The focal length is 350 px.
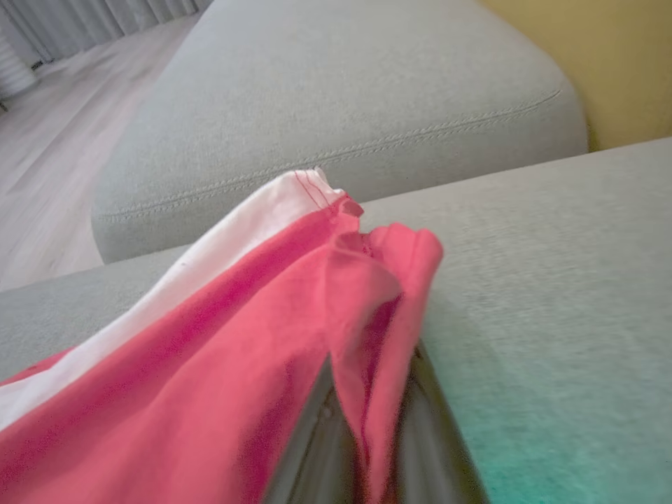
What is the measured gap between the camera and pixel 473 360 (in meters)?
0.119

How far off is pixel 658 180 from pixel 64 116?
2392 millimetres

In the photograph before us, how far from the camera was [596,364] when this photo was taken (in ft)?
0.347

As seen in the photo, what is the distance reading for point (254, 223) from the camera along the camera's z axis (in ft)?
0.538

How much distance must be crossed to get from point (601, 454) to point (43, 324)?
273 mm

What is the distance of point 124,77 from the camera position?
6.899ft

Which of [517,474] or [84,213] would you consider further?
[84,213]

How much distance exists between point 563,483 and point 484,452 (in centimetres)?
2.2

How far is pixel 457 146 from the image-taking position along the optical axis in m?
0.324

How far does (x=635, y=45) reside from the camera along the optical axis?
0.287 metres

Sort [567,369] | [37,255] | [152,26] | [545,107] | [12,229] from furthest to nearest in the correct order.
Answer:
[152,26] → [12,229] → [37,255] → [545,107] → [567,369]

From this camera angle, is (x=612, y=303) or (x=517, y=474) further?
(x=612, y=303)

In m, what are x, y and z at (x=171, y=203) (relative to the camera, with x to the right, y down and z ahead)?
(-0.159, -0.047, 0.361)

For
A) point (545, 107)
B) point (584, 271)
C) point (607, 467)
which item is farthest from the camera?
point (545, 107)

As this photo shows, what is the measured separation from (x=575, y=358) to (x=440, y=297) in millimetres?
54

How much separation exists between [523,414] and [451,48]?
1.295ft

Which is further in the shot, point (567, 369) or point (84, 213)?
point (84, 213)

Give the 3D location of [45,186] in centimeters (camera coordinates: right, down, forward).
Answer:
(-104.2, -23.3, 134.8)

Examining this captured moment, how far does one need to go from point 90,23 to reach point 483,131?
12.206 feet

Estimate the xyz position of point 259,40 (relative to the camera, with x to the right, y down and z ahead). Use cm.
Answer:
(-10.5, -29.5, 51.8)

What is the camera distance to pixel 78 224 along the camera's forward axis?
1.090 m

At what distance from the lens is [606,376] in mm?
102

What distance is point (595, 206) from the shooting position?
162 millimetres
